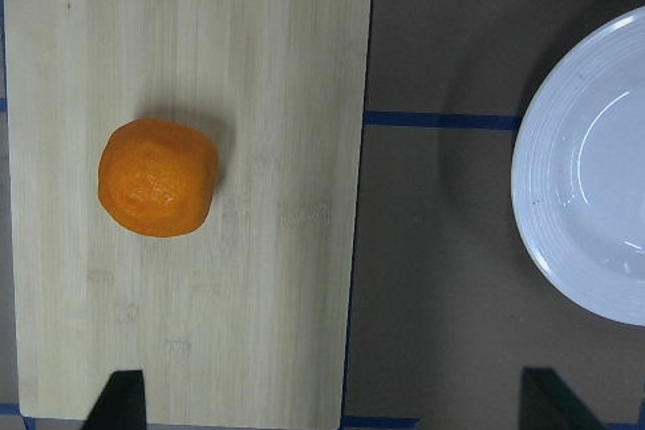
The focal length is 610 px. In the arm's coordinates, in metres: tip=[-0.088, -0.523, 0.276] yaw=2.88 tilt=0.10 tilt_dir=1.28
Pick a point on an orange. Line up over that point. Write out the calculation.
Orange: pixel (159, 165)
Spot straight below the gripper: (298, 165)
Gap right in the image ≈ -0.083 m
Gap up in the image ≈ 0.015 m
Image right, in the arm's axes = (cos(yaw), sin(yaw)) = (cos(2.88), sin(2.88)) = (-0.966, 0.259)
Image up, in the arm's axes = (-sin(yaw), cos(yaw)) = (-0.259, -0.966)
Move = gap right · image right + gap up · image up = -0.083 · (-0.966, 0.259) + 0.015 · (-0.259, -0.966) = (0.076, -0.036) m
New position = tip + move = (-0.088, -0.523) + (0.076, -0.036) = (-0.012, -0.559) m
Distance to move = √(0.076² + (-0.036)²) = 0.084 m
Already lined up (within 0.02 m)? 0.084 ≥ 0.02, so no
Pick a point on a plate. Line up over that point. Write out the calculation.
Plate: pixel (608, 145)
Spot straight below the gripper: (298, 165)
Gap right in the image ≈ 0.215 m
Gap up in the image ≈ 0.011 m
Image right, in the arm's axes = (cos(yaw), sin(yaw)) = (cos(2.88), sin(2.88)) = (-0.966, 0.259)
Image up, in the arm's axes = (-sin(yaw), cos(yaw)) = (-0.259, -0.966)
Move = gap right · image right + gap up · image up = 0.215 · (-0.966, 0.259) + 0.011 · (-0.259, -0.966) = (-0.211, 0.045) m
New position = tip + move = (-0.088, -0.523) + (-0.211, 0.045) = (-0.299, -0.478) m
Distance to move = √((-0.211)² + 0.045²) = 0.216 m
Already lined up (within 0.02 m)? 0.216 ≥ 0.02, so no
